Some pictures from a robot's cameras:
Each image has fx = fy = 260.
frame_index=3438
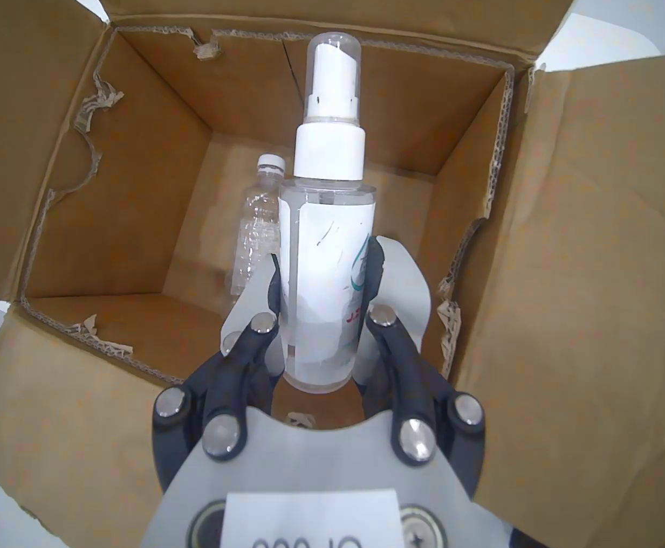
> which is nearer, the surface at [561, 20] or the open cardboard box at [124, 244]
surface at [561, 20]
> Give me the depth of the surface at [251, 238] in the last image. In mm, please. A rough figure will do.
277
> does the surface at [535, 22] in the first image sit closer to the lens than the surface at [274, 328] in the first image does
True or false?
false
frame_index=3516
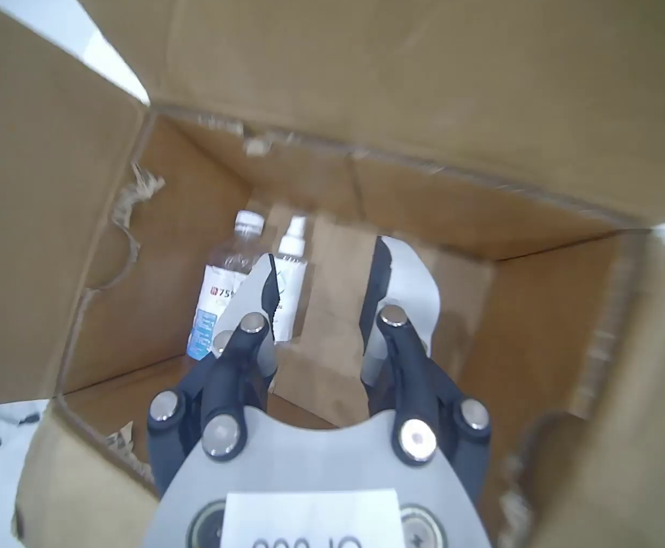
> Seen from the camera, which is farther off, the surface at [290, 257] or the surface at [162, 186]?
surface at [290, 257]
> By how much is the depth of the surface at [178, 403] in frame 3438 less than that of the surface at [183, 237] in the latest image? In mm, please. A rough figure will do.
169
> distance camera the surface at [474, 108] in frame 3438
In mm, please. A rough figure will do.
167
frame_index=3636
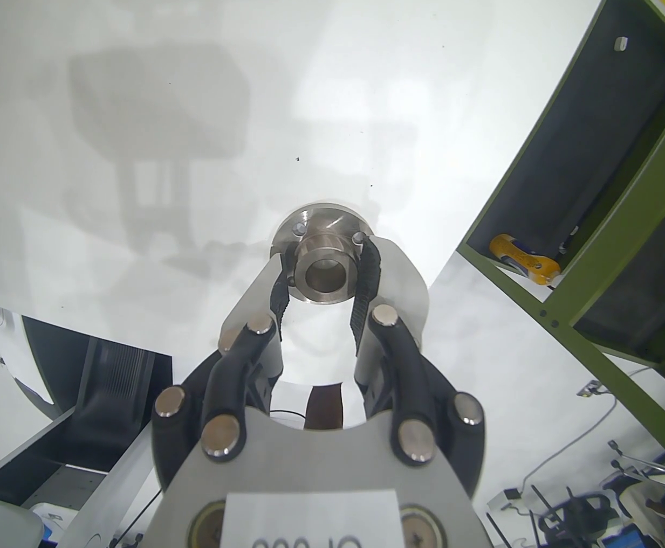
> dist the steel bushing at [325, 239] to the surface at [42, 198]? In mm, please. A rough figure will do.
140
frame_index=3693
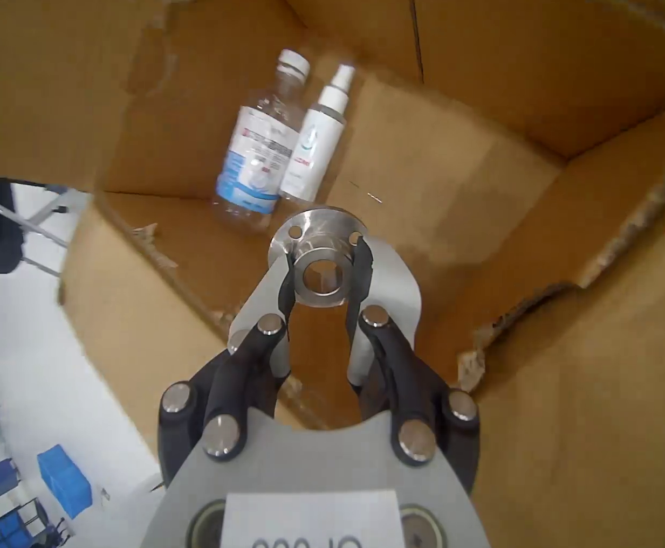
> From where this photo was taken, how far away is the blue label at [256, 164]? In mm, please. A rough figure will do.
245
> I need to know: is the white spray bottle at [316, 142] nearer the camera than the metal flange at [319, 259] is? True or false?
false
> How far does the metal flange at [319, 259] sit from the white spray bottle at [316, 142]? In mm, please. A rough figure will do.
171
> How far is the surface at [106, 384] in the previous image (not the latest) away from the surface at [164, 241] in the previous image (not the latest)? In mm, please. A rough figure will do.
682
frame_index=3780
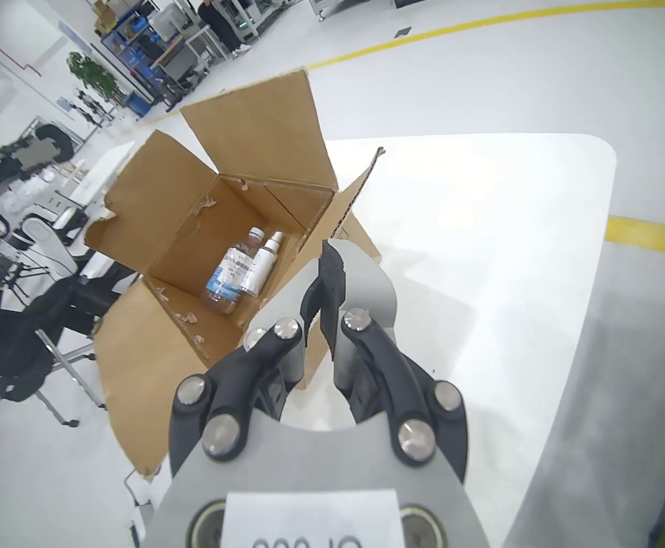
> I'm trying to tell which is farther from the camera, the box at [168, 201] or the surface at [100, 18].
surface at [100, 18]
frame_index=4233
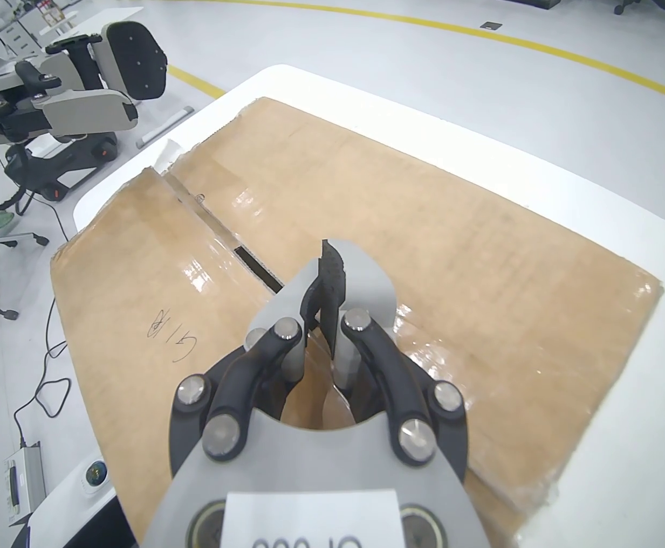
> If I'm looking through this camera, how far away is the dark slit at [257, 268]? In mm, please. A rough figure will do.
150
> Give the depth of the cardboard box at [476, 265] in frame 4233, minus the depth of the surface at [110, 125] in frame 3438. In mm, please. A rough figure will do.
-70
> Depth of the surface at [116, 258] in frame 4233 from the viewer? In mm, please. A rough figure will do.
171
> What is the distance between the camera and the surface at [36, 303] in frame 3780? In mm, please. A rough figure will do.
1348
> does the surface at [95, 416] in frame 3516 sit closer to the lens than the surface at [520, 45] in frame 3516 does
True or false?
false
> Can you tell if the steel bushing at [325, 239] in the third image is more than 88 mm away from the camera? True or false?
true
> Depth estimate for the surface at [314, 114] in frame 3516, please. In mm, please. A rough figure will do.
128
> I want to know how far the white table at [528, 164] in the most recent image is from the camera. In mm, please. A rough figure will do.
337
